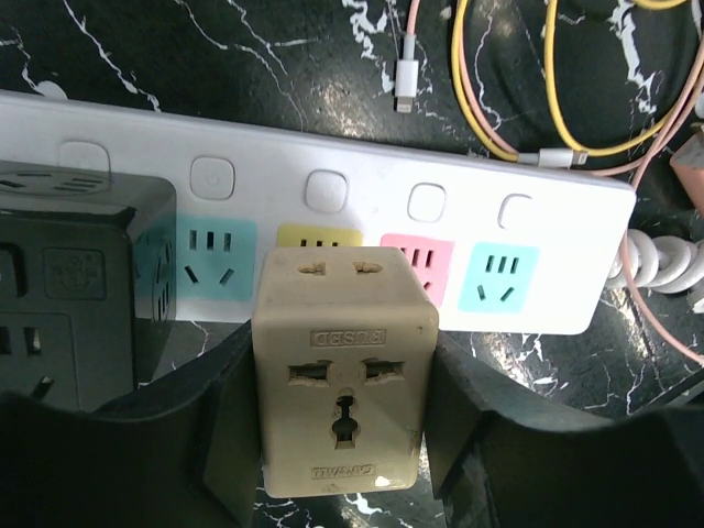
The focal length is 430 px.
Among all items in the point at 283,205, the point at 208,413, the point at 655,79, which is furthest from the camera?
the point at 655,79

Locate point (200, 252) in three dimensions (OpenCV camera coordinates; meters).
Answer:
(-0.058, -0.006, 0.164)

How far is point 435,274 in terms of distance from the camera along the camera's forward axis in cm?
18.8

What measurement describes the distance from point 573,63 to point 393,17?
3.49 inches

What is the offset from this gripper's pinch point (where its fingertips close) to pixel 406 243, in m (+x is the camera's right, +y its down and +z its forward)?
(0.024, -0.029, 0.030)

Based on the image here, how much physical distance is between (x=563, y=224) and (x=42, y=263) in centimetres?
19.2

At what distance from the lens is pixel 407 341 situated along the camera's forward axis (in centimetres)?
10.8

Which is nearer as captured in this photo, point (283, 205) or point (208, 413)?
point (208, 413)

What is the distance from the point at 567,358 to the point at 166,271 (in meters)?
0.237

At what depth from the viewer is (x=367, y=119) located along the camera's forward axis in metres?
0.187

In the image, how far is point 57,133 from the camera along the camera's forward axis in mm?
139

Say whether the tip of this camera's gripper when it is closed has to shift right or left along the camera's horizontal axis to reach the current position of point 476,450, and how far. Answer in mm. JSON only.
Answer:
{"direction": "right", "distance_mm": 26}

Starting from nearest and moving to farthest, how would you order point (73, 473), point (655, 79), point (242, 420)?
point (73, 473)
point (242, 420)
point (655, 79)

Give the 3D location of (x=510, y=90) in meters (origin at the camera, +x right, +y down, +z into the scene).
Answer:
(0.072, -0.081, 0.195)

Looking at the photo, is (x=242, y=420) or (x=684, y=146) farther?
(x=684, y=146)

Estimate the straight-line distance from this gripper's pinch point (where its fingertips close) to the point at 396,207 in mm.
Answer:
53

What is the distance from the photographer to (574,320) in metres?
0.214

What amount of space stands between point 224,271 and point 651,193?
0.226 metres

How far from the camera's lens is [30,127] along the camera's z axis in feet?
0.450

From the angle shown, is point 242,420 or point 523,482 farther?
point 242,420

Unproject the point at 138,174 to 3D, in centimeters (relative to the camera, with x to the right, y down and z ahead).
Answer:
(-7.5, -3.3, 14.8)

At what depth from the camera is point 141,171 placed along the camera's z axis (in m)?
0.149

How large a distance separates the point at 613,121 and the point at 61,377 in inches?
9.83

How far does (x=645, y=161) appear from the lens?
0.215 m

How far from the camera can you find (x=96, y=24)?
0.155 meters

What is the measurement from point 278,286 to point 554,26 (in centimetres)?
17.2

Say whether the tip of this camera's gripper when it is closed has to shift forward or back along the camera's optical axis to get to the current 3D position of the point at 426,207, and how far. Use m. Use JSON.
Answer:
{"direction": "forward", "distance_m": 0.026}
